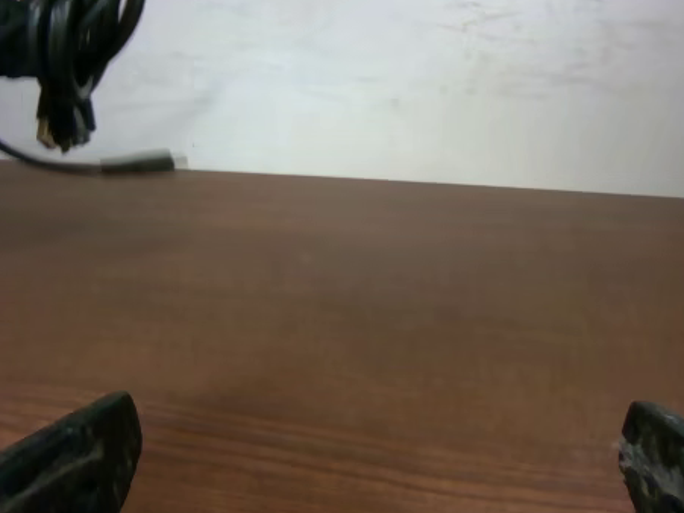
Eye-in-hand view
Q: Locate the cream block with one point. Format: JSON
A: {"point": null}
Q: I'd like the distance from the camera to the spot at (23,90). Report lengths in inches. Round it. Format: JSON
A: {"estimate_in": 27}
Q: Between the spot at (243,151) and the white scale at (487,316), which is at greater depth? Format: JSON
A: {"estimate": null}
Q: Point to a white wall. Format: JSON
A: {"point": [480, 69]}
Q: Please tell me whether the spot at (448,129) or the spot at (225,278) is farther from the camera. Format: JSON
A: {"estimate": "spot at (448,129)"}
